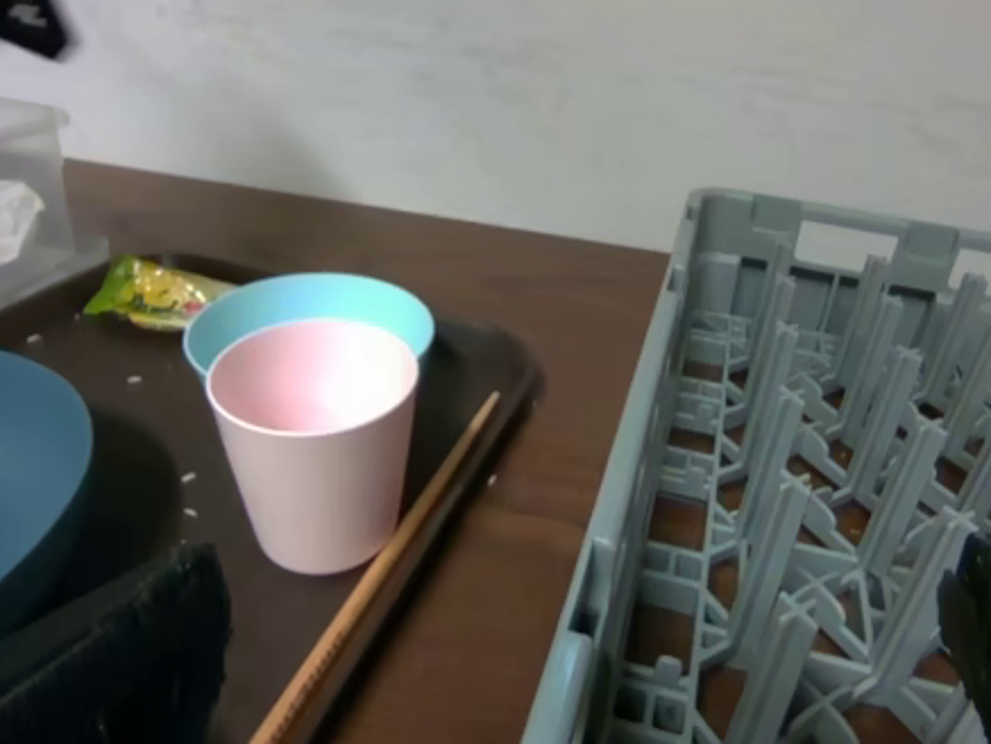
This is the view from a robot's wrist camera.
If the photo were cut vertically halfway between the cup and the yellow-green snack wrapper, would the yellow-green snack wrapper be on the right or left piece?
left

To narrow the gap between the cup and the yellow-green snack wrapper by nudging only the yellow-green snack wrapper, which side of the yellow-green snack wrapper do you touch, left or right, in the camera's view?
left

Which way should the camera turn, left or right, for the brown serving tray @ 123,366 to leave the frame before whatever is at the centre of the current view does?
right

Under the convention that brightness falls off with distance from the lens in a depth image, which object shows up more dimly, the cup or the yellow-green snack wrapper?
the yellow-green snack wrapper

